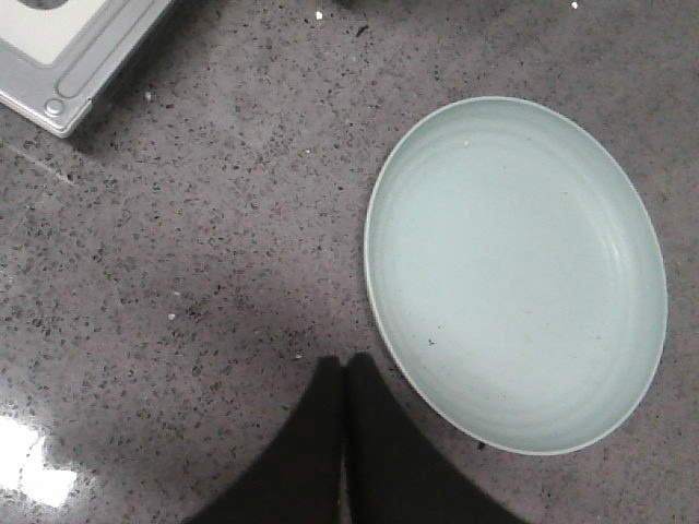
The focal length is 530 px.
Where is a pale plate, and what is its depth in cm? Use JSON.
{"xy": [513, 261], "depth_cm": 32.3}
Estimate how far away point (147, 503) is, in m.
0.229
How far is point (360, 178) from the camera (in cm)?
30.2
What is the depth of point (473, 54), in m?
0.355
